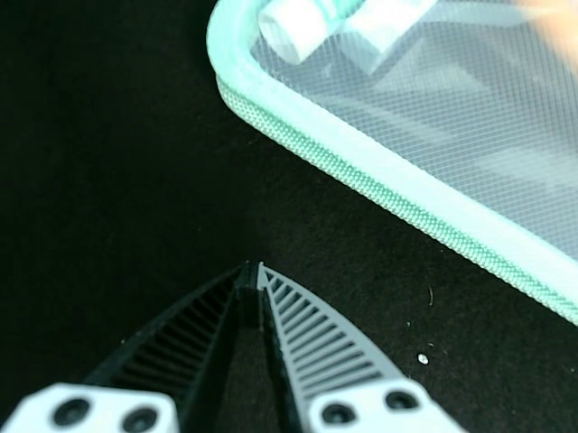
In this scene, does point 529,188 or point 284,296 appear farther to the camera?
point 529,188

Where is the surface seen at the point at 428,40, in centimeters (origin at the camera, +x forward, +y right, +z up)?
(17.3, 5.9, 7.7)

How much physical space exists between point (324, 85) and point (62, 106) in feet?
0.348

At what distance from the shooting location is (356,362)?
0.090 metres

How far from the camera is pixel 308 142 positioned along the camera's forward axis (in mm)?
153

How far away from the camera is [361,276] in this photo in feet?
0.538

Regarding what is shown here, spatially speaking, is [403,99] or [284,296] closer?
[284,296]

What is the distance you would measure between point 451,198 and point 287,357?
0.294 ft

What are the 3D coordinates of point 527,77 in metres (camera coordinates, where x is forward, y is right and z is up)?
(0.172, 0.101, 0.061)

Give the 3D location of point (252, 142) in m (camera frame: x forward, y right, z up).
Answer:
(0.167, -0.015, 0.033)

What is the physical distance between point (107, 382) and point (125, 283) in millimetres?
80

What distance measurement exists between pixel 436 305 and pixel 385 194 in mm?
51

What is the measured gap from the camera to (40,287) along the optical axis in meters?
0.156

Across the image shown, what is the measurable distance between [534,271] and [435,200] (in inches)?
1.71

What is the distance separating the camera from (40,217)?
15.8 cm

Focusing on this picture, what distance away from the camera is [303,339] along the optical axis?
9.9 cm

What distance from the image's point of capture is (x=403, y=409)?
0.077m

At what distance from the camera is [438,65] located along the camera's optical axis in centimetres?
17.2

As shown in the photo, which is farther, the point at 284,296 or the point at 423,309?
the point at 423,309

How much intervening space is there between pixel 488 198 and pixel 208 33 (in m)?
0.129

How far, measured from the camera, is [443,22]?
0.566ft
